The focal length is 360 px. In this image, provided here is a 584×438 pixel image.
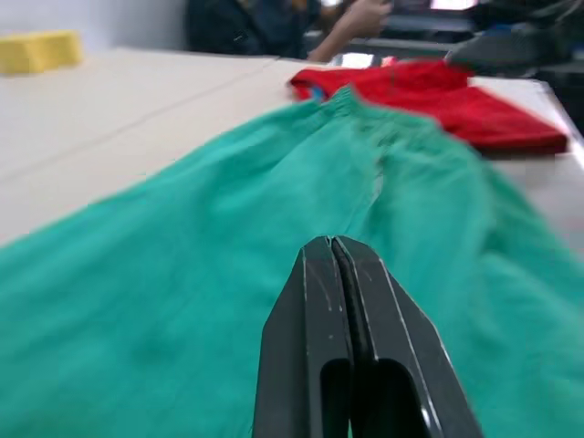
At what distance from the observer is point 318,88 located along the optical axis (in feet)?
1.405

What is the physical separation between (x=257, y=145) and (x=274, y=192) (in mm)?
40

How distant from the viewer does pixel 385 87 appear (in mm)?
423

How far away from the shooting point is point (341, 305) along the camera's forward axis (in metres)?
0.066

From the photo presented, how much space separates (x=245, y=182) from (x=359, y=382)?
14.7cm

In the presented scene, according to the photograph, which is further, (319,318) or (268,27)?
(268,27)

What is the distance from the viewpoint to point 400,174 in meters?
0.220

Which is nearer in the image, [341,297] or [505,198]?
[341,297]

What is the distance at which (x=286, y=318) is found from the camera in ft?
0.213

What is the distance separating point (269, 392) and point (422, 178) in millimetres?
185

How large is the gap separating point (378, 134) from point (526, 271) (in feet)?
0.469

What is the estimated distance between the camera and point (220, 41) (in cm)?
91.2

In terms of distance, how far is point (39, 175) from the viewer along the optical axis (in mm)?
259

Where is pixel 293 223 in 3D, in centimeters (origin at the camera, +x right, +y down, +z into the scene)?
(0.1, 0.3, 17.4)

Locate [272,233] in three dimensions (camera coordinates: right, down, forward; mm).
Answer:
(-9, 7, 167)

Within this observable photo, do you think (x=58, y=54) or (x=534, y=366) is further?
(x=58, y=54)

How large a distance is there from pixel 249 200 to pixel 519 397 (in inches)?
5.26

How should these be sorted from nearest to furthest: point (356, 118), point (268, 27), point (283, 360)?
point (283, 360), point (356, 118), point (268, 27)

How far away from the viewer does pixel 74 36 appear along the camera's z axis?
585mm

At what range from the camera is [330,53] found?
91.0cm

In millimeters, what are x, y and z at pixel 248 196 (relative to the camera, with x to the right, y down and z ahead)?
(-22, -10, 182)

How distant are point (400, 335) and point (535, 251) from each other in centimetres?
15.2

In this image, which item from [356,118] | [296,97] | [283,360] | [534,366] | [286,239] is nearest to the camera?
[283,360]
